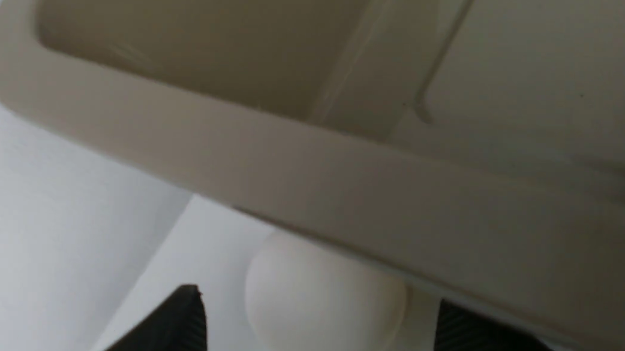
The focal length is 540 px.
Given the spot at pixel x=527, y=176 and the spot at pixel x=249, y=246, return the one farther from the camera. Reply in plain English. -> I'd go with the spot at pixel x=249, y=246.
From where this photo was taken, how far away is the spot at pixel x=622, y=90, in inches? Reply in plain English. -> Its depth is about 6.4 in.
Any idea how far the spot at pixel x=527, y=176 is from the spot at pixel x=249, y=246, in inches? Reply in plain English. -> The distance is about 3.7 in.
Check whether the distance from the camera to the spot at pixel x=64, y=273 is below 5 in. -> No.
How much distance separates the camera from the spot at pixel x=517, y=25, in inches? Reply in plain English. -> The spot at pixel x=517, y=25 sits about 7.4 in away.
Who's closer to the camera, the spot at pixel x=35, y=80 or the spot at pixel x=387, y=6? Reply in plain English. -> the spot at pixel x=35, y=80
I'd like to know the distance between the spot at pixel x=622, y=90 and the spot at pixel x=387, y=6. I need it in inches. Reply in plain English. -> roughly 3.6 in
